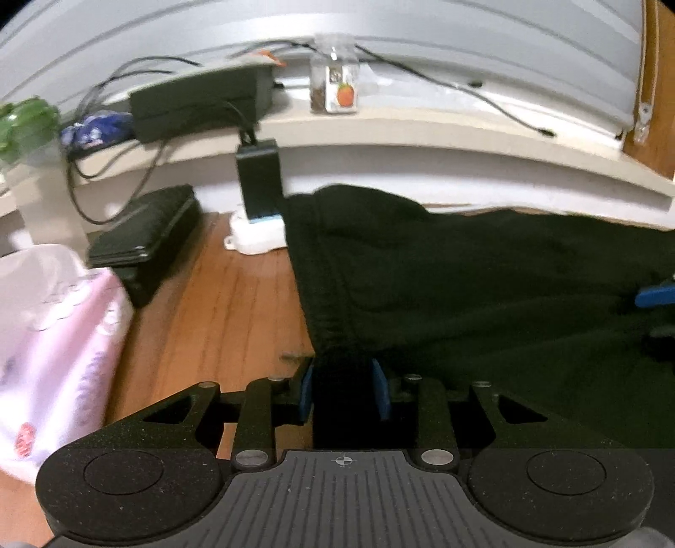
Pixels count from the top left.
Prompt: From where the camera stands, is the spot at pixel column 560, row 105 or the spot at pixel column 144, row 93 closer? Reply in plain English.
Response: The spot at pixel column 560, row 105 and the spot at pixel column 144, row 93 differ in depth, and the closer of them is the spot at pixel column 144, row 93.

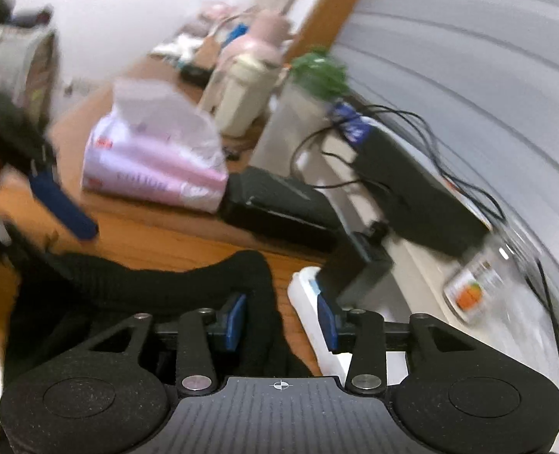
Prompt: From where the camera stands, is the spot at pixel column 93, row 30 or the spot at pixel column 319, row 58 closer? Reply in plain English.
Response: The spot at pixel column 93, row 30 and the spot at pixel column 319, row 58 differ in depth, and the closer of them is the spot at pixel column 319, row 58.

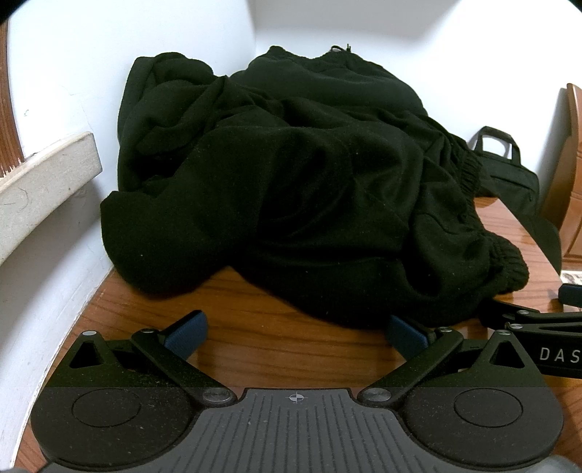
Prompt: From where the camera stands, is the spot at pixel column 119, row 280 or the spot at pixel column 173, row 401 closer? Reply in plain English.
Response: The spot at pixel column 119, row 280 and the spot at pixel column 173, row 401 differ in depth, and the closer of them is the spot at pixel column 173, row 401.

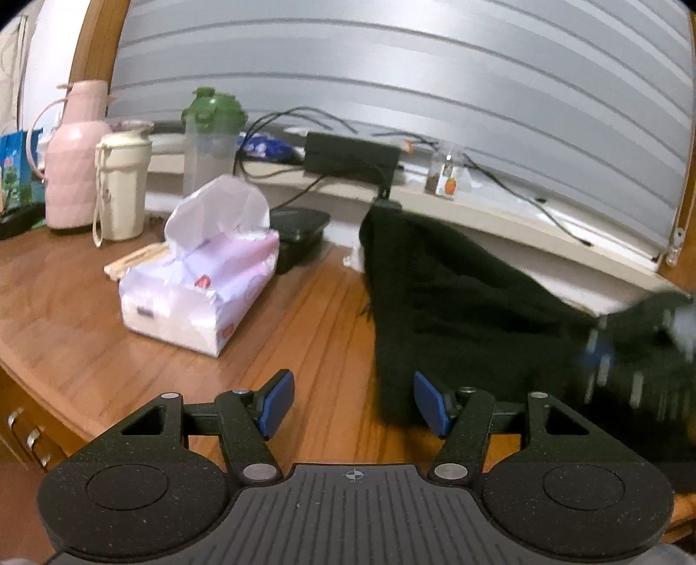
Prompt: From where the camera stands, is the spot at pixel column 457, row 457 or the spot at pixel column 291, row 142 closer? Reply in plain English.
Response: The spot at pixel column 457, row 457 and the spot at pixel column 291, row 142 differ in depth, and the closer of them is the spot at pixel column 457, row 457.

